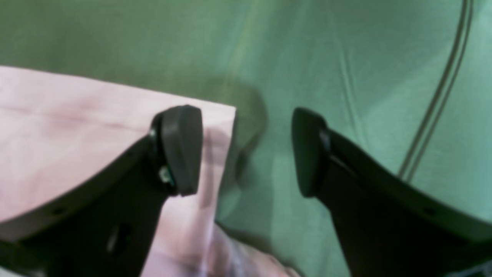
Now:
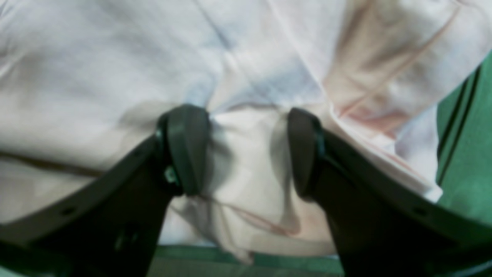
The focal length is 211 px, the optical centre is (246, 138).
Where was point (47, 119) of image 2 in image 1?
out of view
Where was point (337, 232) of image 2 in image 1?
on the gripper
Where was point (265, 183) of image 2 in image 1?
out of view
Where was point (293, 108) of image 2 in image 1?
moved
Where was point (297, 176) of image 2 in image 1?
on the gripper
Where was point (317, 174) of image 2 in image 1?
on the gripper
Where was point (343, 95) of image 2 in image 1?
out of view
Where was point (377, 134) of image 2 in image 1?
out of view
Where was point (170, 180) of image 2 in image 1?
on the gripper
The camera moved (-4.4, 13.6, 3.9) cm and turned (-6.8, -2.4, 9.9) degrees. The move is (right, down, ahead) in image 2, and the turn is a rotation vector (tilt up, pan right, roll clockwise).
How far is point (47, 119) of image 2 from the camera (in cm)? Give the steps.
Same point in image 1: out of view, so can't triangulate
Depth ≈ 9.9 cm
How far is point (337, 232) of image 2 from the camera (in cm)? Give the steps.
Same point in image 1: it moves with the camera, so can't triangulate
Depth ≈ 8.0 cm
